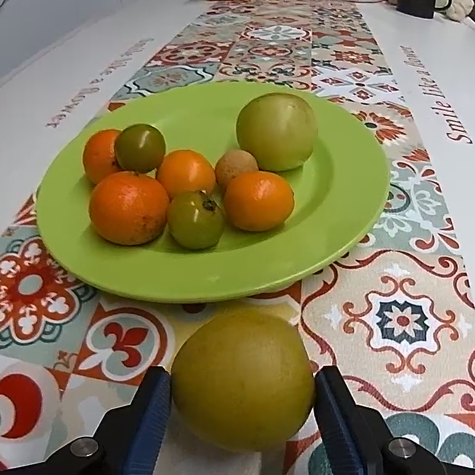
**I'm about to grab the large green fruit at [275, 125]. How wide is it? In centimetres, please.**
I'd put it at 4.7 cm.

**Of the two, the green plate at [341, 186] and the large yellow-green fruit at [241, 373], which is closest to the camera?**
I'd say the large yellow-green fruit.

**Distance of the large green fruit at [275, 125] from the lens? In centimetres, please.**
20.4 cm.

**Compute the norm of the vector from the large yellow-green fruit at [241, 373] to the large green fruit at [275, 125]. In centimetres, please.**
Approximately 14.9 cm.

